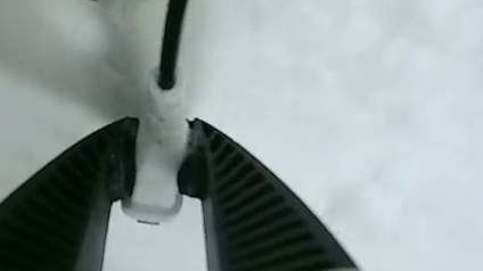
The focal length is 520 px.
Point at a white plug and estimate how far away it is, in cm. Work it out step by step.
Location: (162, 144)
Endpoints: (136, 143), (185, 153)
Apparent size = √((185 - 136)² + (153 - 143)²) = 50 px
Physical size ≈ 1.2 cm
Depth = focal length · physical size / apparent size = 520 · 1.2 / 50 = 12.5 cm
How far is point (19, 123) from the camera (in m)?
0.13
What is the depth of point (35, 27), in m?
0.11
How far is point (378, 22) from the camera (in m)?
0.11
